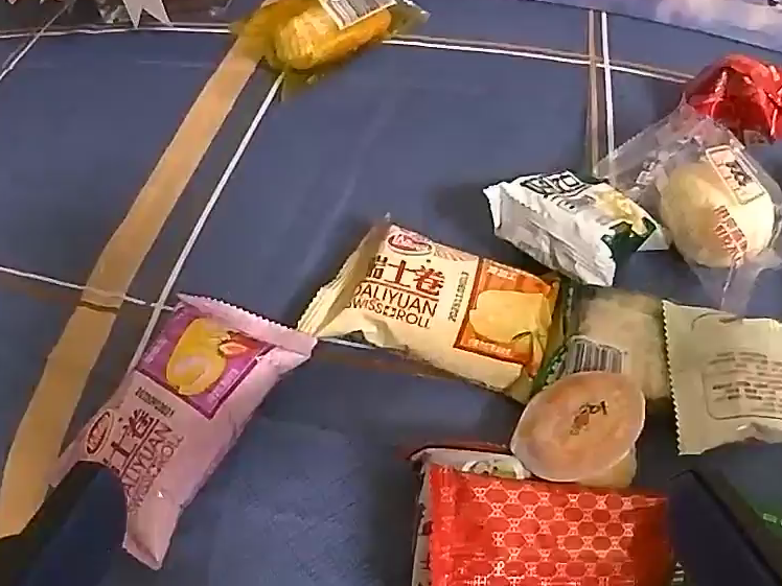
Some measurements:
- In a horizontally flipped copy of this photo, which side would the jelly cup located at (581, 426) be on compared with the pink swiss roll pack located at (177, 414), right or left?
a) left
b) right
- a) left
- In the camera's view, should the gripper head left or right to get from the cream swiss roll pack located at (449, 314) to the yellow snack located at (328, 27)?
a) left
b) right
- a) left
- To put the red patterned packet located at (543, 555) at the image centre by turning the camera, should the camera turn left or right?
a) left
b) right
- b) right
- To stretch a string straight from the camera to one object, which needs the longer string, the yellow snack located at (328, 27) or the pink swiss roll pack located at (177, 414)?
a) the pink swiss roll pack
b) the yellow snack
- b) the yellow snack
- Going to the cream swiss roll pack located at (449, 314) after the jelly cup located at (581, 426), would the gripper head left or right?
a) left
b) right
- a) left
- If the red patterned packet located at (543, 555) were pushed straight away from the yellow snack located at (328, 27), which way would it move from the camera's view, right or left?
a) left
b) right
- b) right
